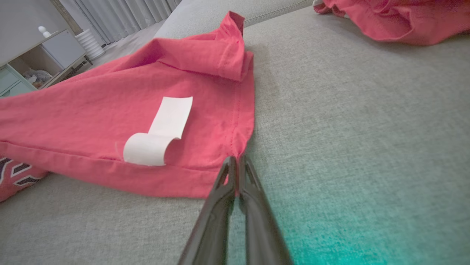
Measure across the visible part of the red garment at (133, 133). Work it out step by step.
Real size ≈ 18.1 cm
Edge pixels: (40, 167), (253, 91)
Size in the image = √((253 − 40)² + (167 − 91)²) = 226 px
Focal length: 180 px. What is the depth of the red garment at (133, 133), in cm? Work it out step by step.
Depth = focal length × real size ÷ size in the image = 180 × 18.1 ÷ 226 = 14.4 cm
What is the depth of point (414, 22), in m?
0.12
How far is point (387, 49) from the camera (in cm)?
14.3
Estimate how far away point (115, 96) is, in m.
0.15
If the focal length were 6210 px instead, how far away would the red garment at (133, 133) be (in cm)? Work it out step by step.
Depth = focal length × real size ÷ size in the image = 6210 × 18.1 ÷ 226 = 497.3 cm
